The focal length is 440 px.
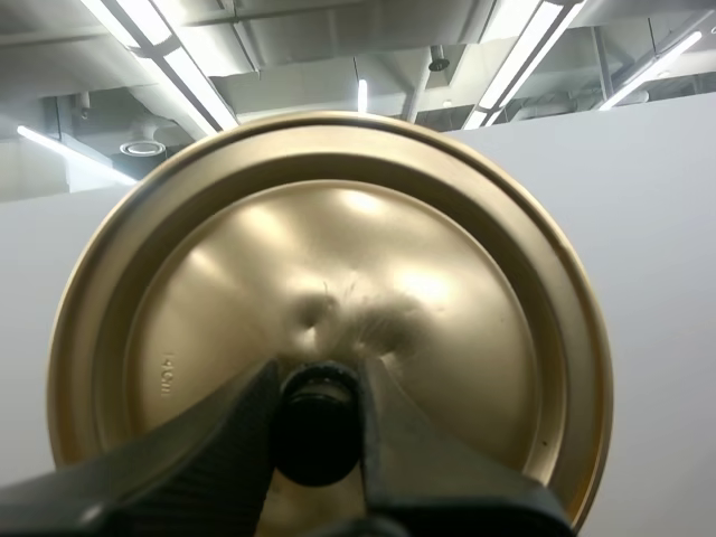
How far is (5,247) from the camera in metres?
0.495

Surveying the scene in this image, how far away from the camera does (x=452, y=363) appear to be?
14.2cm

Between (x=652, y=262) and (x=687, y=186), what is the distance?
112 mm

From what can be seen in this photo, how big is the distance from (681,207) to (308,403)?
0.528 meters

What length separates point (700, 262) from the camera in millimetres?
451

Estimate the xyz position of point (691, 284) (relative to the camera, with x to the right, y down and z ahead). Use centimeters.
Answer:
(33.5, 1.8, 44.2)

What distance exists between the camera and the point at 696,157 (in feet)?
1.664

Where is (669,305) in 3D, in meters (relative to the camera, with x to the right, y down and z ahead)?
(0.307, 0.039, 0.436)

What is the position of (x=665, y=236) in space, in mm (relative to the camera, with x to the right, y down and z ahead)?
(323, -34, 466)

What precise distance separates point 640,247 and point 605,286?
64 mm

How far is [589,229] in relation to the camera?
1.564ft

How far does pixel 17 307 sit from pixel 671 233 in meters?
0.712

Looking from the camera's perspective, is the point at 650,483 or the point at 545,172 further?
the point at 545,172

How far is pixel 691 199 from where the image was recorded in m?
0.482

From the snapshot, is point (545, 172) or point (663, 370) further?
point (545, 172)

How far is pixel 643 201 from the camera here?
0.486 metres

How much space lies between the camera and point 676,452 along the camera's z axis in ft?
1.277

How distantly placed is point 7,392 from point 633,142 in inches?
29.33

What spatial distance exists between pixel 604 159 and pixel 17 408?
27.21 inches

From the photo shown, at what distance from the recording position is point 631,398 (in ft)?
1.334
